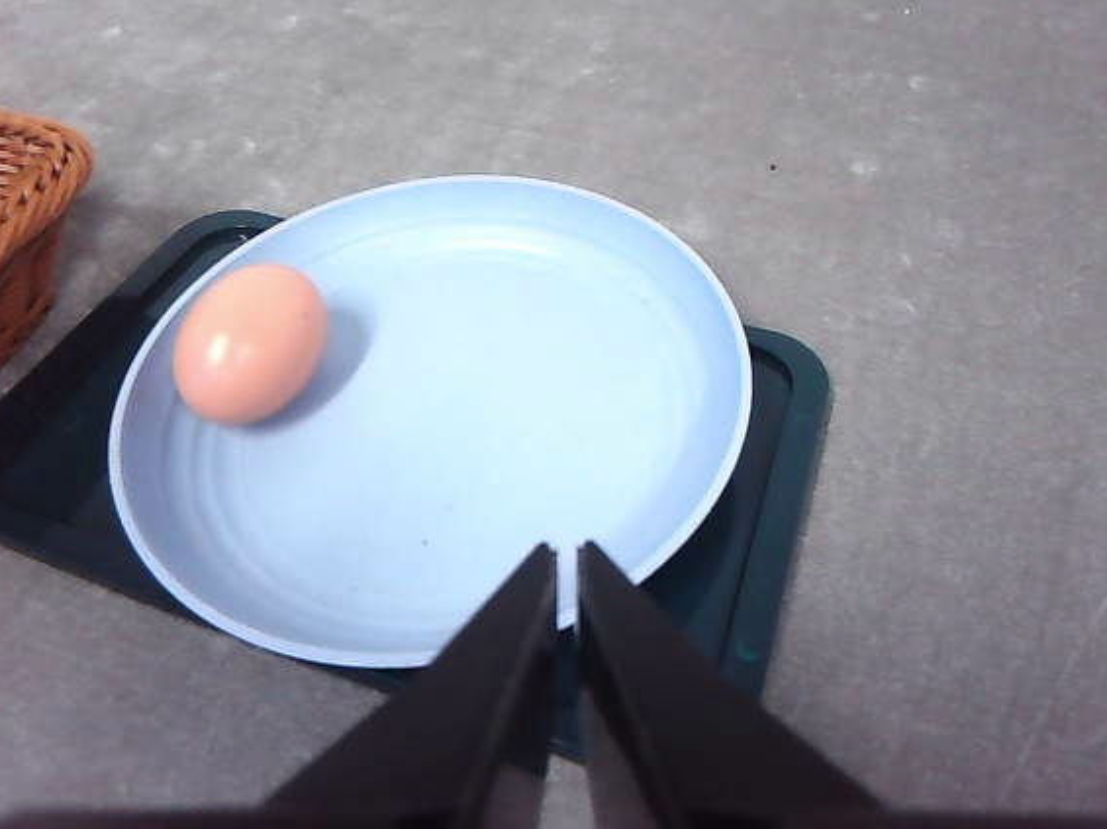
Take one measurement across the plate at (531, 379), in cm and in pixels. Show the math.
Physical span ~ 19.2 cm
Edge pixels: (114, 501), (743, 335)
Span in pixels = sqrt((743 - 114)**2 + (501 - 335)**2) = 651 px
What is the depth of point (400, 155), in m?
0.417
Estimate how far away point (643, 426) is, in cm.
28.8
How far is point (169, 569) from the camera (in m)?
0.237
